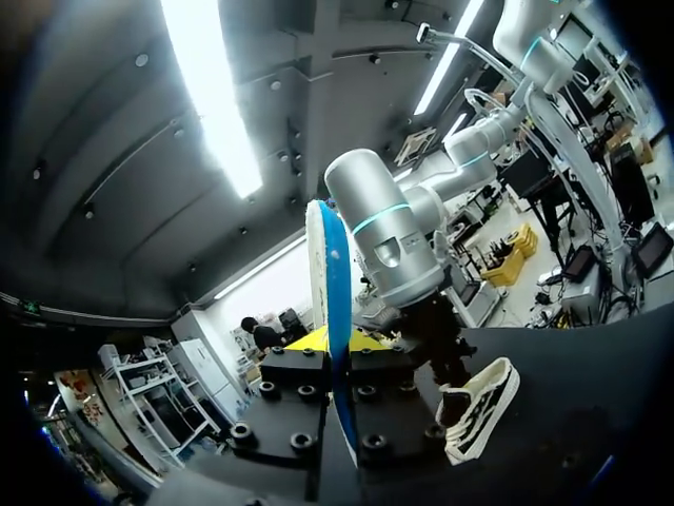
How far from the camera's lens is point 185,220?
2.971 metres

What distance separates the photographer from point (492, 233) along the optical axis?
3.796 m

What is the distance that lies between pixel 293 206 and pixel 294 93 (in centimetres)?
290.3

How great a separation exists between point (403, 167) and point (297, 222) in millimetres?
3132

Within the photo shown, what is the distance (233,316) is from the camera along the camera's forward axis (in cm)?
446.2

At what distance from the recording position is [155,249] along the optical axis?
2.847m

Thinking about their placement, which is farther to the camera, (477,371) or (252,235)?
(252,235)

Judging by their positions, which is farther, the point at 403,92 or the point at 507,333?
the point at 403,92

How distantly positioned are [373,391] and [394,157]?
581.1 cm

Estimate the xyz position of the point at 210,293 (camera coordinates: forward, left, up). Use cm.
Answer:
(416.9, 279.1, -100.3)

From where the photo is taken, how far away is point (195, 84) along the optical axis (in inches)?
33.21

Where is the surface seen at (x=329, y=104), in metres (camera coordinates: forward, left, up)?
(2.933, 0.155, 2.196)

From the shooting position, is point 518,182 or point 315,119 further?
point 315,119

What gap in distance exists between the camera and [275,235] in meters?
4.677

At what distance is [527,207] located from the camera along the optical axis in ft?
9.721

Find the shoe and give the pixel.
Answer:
(479,411)

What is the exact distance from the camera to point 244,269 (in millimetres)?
4408

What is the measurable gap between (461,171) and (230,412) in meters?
4.320

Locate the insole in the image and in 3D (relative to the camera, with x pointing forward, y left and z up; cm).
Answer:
[335, 306], at (8.7, 0.1, -2.4)
